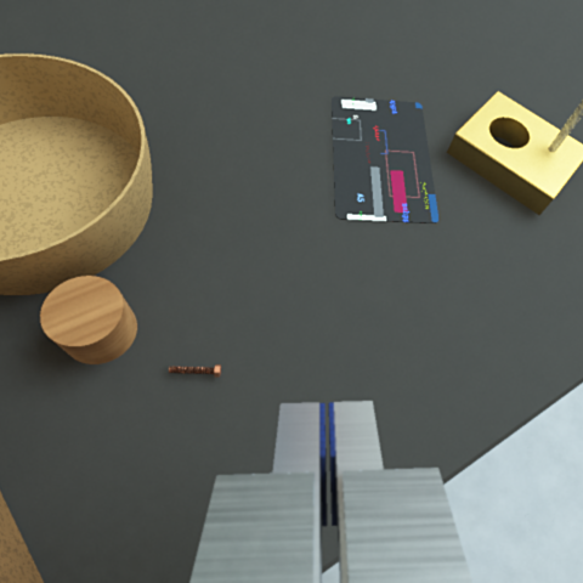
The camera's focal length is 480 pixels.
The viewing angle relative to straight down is 26°.
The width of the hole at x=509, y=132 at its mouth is 2.3 cm.
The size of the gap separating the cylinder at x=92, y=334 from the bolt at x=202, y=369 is 2.0 cm.
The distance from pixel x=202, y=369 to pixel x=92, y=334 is 4.3 cm.
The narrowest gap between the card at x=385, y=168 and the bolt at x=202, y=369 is 9.3 cm.
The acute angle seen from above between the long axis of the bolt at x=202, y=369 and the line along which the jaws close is 1°.
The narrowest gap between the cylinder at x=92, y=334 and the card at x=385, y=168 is 10.5 cm.
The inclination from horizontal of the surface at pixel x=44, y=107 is 80°.
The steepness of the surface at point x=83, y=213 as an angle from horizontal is 0°.
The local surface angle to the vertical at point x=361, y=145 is 90°.
